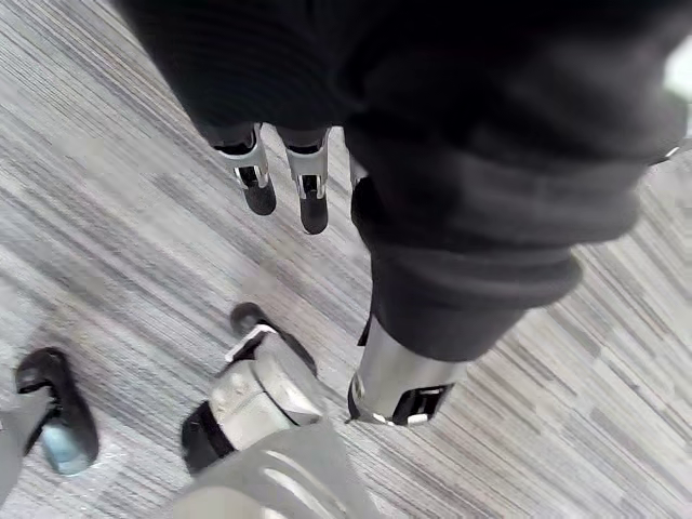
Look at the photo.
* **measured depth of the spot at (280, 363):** 11.3 inches
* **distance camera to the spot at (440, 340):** 3.5 inches
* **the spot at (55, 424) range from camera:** 19.7 inches
